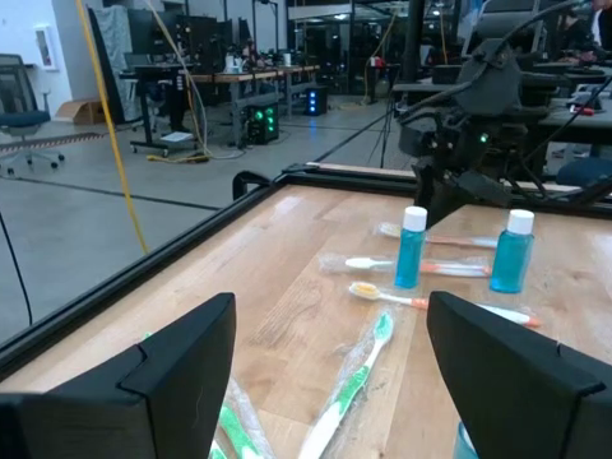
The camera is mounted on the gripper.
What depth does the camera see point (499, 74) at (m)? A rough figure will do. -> Approximately 0.42 metres
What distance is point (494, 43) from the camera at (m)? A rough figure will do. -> Approximately 0.42 metres
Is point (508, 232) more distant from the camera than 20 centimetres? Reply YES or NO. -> YES
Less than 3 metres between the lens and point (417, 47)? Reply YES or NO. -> YES
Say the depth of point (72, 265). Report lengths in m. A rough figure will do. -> Approximately 2.14 metres
